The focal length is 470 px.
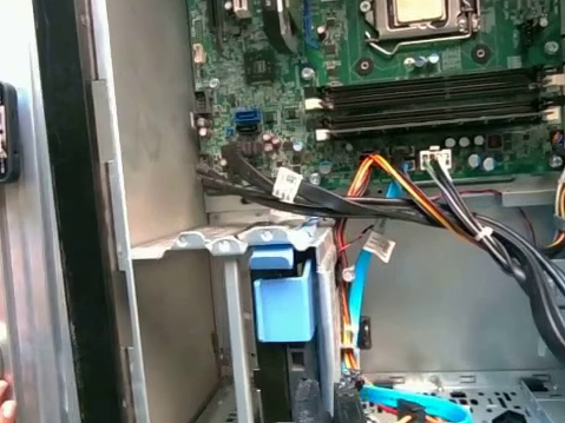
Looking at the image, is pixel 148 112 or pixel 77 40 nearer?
pixel 77 40

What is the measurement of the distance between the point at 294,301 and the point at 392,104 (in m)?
0.170

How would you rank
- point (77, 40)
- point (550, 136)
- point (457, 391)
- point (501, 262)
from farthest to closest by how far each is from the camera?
point (457, 391) > point (550, 136) > point (501, 262) > point (77, 40)

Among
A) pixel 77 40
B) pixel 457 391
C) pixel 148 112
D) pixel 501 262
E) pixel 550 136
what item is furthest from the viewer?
pixel 457 391

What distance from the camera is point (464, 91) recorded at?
0.970 feet

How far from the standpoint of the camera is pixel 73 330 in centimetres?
18.8

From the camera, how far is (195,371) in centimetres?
30.4

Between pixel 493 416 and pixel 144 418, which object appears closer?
pixel 144 418

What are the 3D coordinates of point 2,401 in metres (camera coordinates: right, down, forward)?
(-0.238, 0.162, 0.399)

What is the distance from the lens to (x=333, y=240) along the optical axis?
0.263 metres

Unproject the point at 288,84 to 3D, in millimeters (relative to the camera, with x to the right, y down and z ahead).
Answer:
(4, -88, 322)

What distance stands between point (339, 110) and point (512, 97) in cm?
11.0

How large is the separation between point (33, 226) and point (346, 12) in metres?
0.298

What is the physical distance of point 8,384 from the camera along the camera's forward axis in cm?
40.5

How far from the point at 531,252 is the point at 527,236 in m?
0.078

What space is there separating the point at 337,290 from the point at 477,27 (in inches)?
7.51

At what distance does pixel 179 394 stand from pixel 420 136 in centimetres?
22.1

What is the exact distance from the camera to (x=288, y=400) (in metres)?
0.197

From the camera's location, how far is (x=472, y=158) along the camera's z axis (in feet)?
0.971

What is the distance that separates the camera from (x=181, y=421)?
0.881 ft

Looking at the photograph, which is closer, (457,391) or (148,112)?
(148,112)

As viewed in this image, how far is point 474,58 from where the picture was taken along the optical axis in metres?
0.298

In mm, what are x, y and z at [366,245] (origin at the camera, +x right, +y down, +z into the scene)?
(51, 21, 283)
